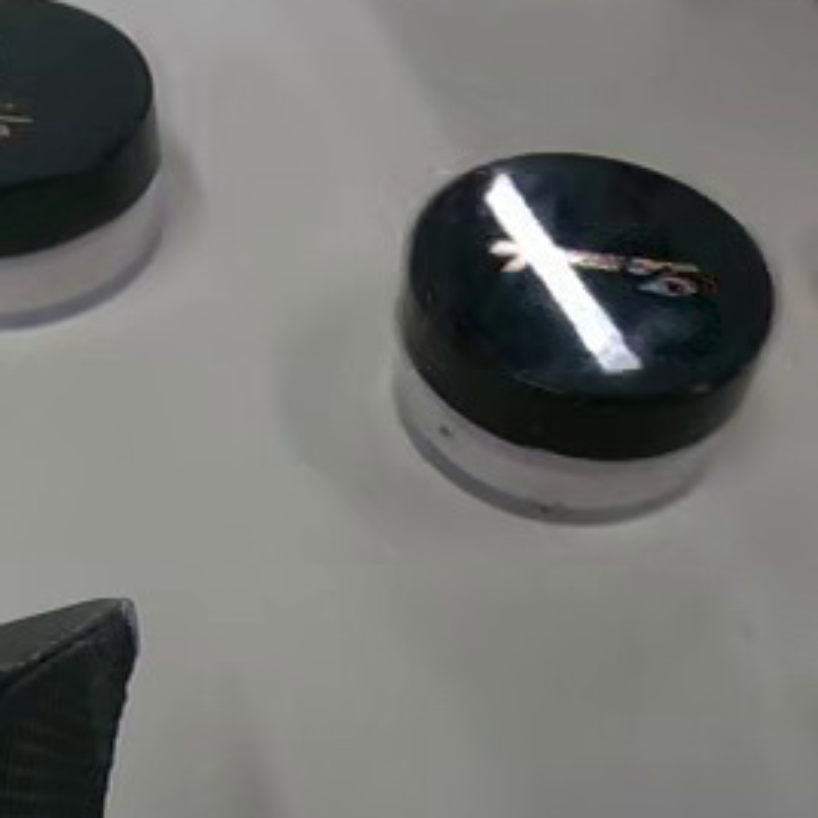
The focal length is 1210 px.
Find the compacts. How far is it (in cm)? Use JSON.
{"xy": [581, 328], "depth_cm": 15.9}
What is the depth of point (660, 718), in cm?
15.4
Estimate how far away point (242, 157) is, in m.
0.221
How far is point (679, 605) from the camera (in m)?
0.165
